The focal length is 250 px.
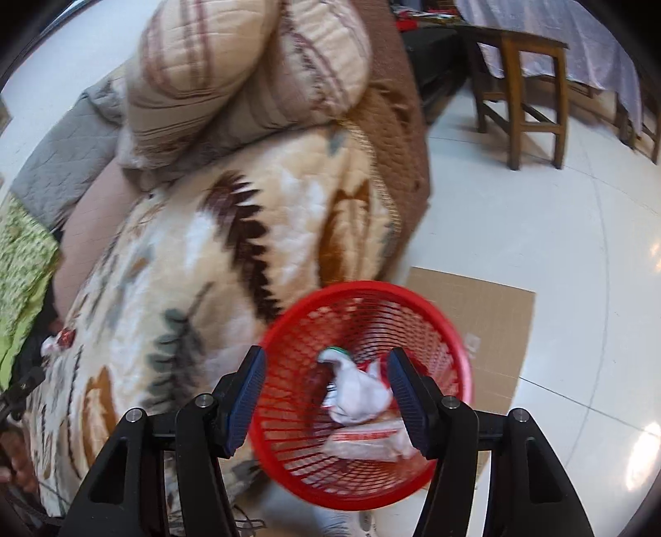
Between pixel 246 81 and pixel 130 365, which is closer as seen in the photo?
pixel 130 365

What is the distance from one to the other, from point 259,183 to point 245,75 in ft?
0.413

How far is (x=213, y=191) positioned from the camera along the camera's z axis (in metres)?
0.256

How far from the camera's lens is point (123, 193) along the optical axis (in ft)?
1.962

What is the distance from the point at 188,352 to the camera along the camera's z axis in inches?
7.98

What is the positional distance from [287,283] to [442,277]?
10.81 inches

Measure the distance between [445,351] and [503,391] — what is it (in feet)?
0.641

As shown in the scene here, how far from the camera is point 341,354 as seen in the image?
11.38 inches

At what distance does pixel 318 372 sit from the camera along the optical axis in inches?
12.58

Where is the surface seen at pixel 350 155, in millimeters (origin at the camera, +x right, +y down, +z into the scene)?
(28, -151, 267)

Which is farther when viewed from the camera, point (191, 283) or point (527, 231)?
point (527, 231)

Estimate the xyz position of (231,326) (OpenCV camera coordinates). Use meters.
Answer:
(-0.090, 0.039, 0.230)

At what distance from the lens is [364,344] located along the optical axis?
0.300 metres

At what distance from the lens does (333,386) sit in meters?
0.263

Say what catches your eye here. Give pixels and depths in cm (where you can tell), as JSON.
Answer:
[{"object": "white tiled floor", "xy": [578, 231]}, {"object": "pale cloth", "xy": [578, 45]}, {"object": "white glove", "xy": [359, 392], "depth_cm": 24.1}, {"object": "red basket", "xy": [450, 330], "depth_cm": 18.6}, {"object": "wooden stool", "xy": [520, 95]}]

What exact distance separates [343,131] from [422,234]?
447 millimetres

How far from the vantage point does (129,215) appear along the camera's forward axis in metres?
0.574
